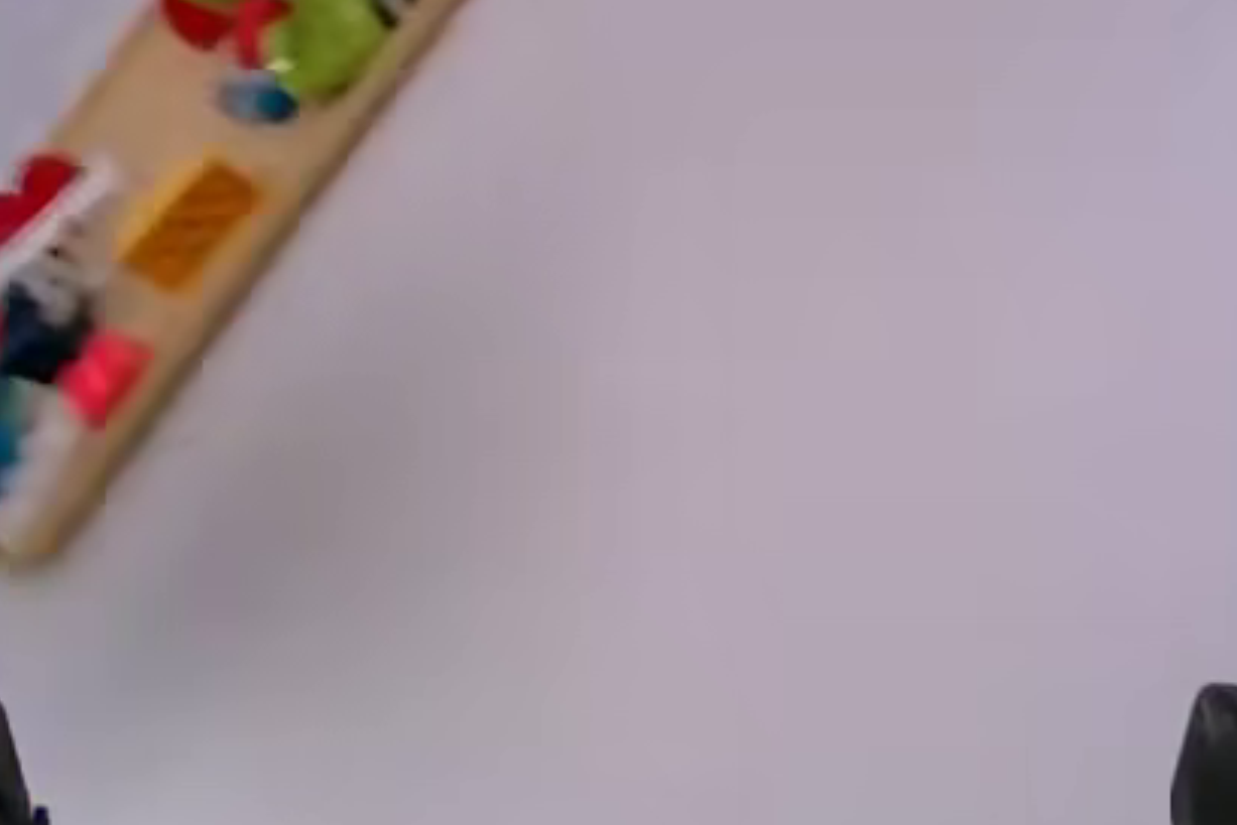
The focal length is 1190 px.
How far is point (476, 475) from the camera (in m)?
0.344
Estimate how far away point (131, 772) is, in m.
0.381
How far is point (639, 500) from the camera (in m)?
0.302
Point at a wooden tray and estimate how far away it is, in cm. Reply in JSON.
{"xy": [149, 116], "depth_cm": 61.2}
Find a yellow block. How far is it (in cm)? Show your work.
Pixel: (176, 234)
Edges: (157, 195), (217, 245)
Apparent size = √((217 − 157)² + (245 − 195)²) = 78 px
Real size ≈ 3.1 cm
Depth = focal length × real size / apparent size = 1190 × 3.1 / 78 = 47.3 cm
